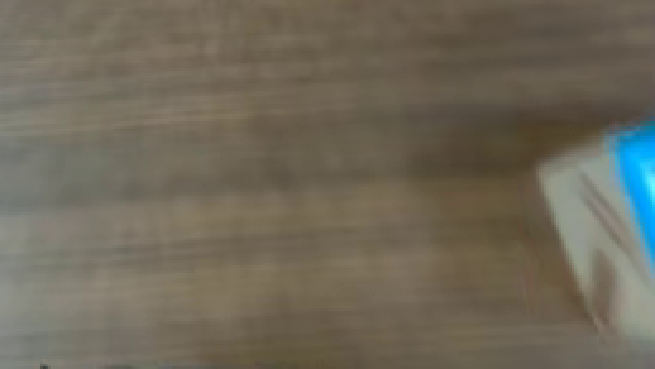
[INFO] depth of the surface at (302, 211) (centimeters): 14.7
[INFO] measured distance the surface at (150, 64) to the surface at (279, 140) (centimeters): 2.8
[INFO] viewer distance to the surface at (279, 140) (centimeters): 14.8
[INFO] camera depth of the surface at (150, 64) (centimeters): 14.8
[INFO] depth reading for the surface at (206, 259) (centimeters): 14.5
[INFO] the surface at (145, 39) distance to camera (centimeters): 14.9
